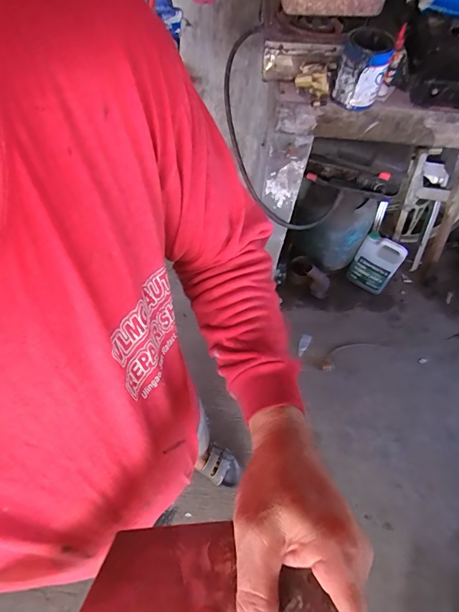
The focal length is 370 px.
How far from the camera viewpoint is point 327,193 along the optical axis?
1391 mm

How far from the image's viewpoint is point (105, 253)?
22.3 centimetres

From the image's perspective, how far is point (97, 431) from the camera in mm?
260

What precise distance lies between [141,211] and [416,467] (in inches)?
58.22

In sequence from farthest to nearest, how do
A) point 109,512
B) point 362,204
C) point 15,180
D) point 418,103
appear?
point 362,204 > point 418,103 > point 109,512 > point 15,180

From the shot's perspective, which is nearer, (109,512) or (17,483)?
(17,483)

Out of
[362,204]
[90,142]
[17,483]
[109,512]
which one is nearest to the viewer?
[90,142]

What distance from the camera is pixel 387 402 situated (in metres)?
1.44

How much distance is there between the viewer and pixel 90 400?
0.24 meters

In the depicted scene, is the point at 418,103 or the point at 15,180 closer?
the point at 15,180

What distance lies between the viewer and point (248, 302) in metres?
0.35

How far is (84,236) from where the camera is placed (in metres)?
0.21

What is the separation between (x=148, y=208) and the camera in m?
0.25

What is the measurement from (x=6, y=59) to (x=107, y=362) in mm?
167

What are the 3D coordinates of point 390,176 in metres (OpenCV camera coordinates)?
(0.495, -0.398, 1.133)

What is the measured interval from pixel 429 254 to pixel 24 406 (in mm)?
1910

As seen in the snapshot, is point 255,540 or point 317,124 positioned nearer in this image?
point 255,540

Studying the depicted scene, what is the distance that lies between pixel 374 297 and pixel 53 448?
1631mm

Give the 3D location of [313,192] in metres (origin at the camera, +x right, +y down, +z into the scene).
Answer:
(0.330, -0.444, 1.441)

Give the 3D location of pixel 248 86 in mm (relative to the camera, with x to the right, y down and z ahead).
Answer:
(77, -885, 1481)

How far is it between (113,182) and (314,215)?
1.37 meters

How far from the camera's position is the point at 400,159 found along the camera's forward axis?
3.612 ft

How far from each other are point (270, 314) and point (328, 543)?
0.634 ft
